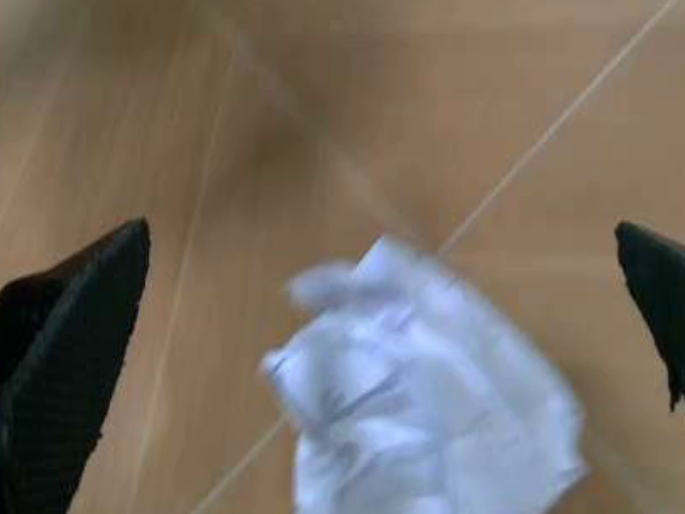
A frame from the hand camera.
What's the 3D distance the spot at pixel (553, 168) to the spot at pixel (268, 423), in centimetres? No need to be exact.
about 20 centimetres
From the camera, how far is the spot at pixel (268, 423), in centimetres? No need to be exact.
about 29 centimetres
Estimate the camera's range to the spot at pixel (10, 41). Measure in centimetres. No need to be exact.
about 46 centimetres
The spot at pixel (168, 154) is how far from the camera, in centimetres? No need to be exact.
about 38 centimetres
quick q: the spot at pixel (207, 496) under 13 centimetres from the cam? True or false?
false
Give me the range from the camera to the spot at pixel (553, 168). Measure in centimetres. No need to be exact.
about 33 centimetres
